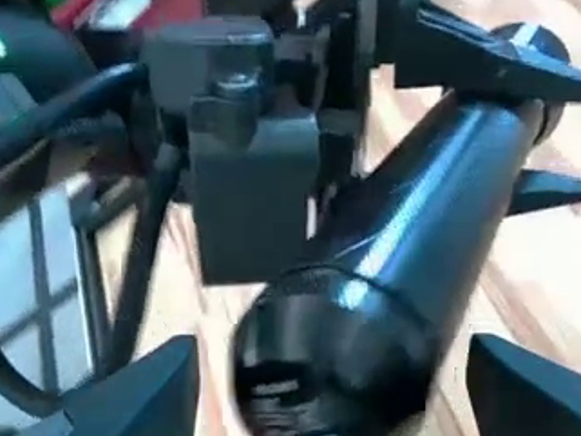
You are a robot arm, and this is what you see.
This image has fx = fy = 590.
Distance, the flashlight at <399, 286> to point <382, 322> in centimeters?
0.9 cm
Of the two, the flashlight at <399, 286> and point <241, 58>, which is closest to the camera?
A) point <241, 58> B) the flashlight at <399, 286>
B)
What is the true 3D distance from point <335, 143> to point <444, 232>?
A) 35.6 cm B) 7.6 cm C) 76.8 cm D) 16.5 cm
B)
how far apart point <540, 386> and point <525, 413>
Report lengths in centimeters.
0.6 cm
Which would the camera see as farther away: point <382, 322> or point <520, 277>?
A) point <520, 277> B) point <382, 322>
A)
quick check: point <540, 386> or point <444, 232> closer to cam?
A) point <540, 386> B) point <444, 232>
A)
